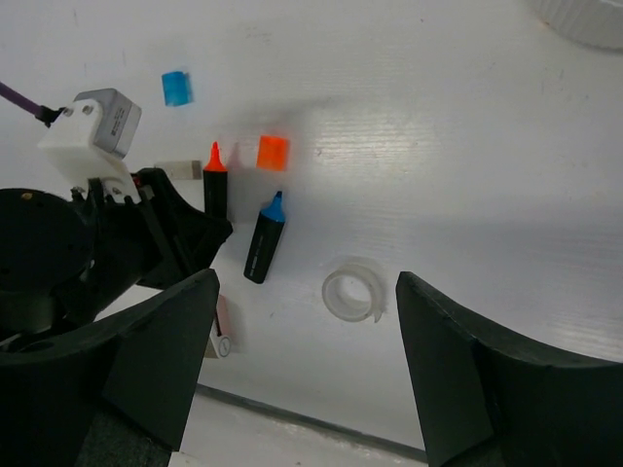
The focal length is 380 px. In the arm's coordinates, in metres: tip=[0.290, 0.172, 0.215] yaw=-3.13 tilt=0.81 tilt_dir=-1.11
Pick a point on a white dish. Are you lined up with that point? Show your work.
White dish: pixel (584, 20)
Spot straight below the gripper: (411, 219)
Error right in the picture ≈ 0.106 m
Error up in the picture ≈ 0.130 m
Picture right, in the arm's axes = (cos(yaw), sin(yaw)) = (cos(-3.13), sin(-3.13)) = (-1.000, -0.012)
Picture up, in the arm's axes = (-sin(yaw), cos(yaw)) = (0.012, -1.000)
Move = error right × picture right + error up × picture up = 0.106 × (-1.000, -0.012) + 0.130 × (0.012, -1.000) = (-0.104, -0.131) m
New position = tip + move = (0.290, 0.172) + (-0.104, -0.131) = (0.186, 0.041) m
Length of the move = √((-0.104)² + (-0.131)²) = 0.167 m
Lined up (within 0.02 m)? 0.167 ≥ 0.02, so no
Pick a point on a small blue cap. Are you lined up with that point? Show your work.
Small blue cap: pixel (174, 88)
Spot straight below the gripper: (411, 219)
Error right in the picture ≈ -0.242 m
Error up in the picture ≈ 0.125 m
Picture right, in the arm's axes = (cos(yaw), sin(yaw)) = (cos(-3.13), sin(-3.13)) = (-1.000, -0.012)
Picture up, in the arm's axes = (-sin(yaw), cos(yaw)) = (0.012, -1.000)
Move = error right × picture right + error up × picture up = -0.242 × (-1.000, -0.012) + 0.125 × (0.012, -1.000) = (0.243, -0.122) m
New position = tip + move = (0.290, 0.172) + (0.243, -0.122) = (0.533, 0.050) m
Length of the move = √(0.243² + (-0.122)²) = 0.272 m
Lined up (within 0.02 m)? 0.272 ≥ 0.02, so no
